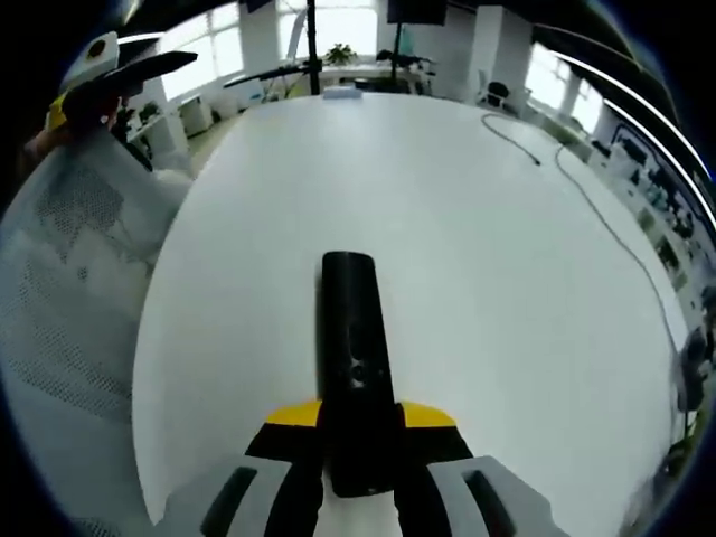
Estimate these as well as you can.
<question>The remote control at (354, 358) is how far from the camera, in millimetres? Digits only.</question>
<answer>117</answer>
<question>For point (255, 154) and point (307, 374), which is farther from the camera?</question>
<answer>point (255, 154)</answer>
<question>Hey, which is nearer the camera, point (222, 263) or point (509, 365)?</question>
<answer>point (509, 365)</answer>
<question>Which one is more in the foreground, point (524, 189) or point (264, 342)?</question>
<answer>point (264, 342)</answer>
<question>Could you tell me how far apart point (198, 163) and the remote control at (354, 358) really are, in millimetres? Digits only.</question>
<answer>2628</answer>
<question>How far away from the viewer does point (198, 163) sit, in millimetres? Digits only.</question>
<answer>1746</answer>
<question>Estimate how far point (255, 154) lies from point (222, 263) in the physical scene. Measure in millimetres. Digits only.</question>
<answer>216</answer>
